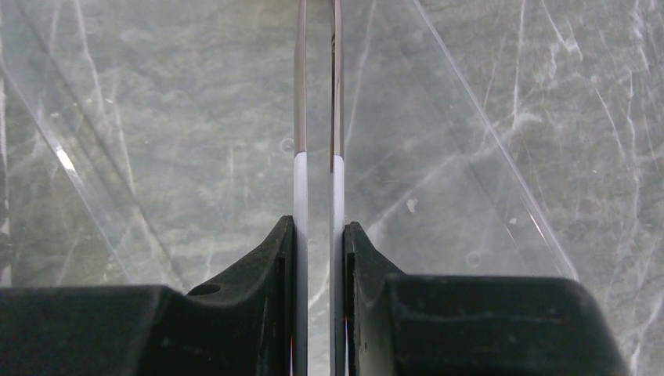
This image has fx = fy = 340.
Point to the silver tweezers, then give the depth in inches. x=301, y=117, 8.8 inches
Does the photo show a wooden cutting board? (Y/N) N
